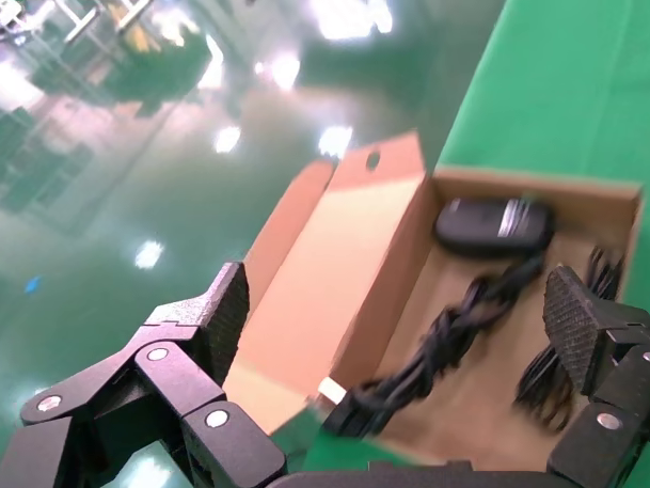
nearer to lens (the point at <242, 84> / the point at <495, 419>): the point at <495, 419>
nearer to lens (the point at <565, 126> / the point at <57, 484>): the point at <57, 484>
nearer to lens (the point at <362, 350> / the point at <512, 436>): the point at <512, 436>
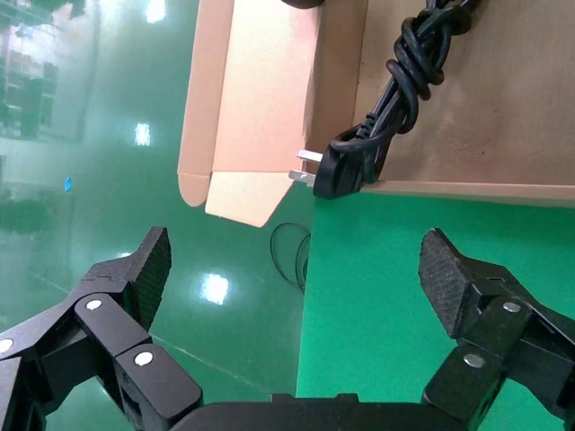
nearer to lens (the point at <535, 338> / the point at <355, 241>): the point at <535, 338>
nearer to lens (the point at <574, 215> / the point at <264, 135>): the point at <574, 215>
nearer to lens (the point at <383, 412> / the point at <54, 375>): the point at <383, 412>
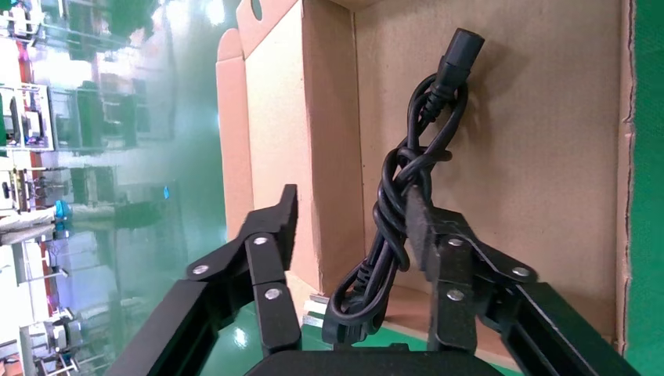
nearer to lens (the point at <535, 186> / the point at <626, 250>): the point at <626, 250>
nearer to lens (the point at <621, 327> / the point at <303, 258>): the point at <621, 327>
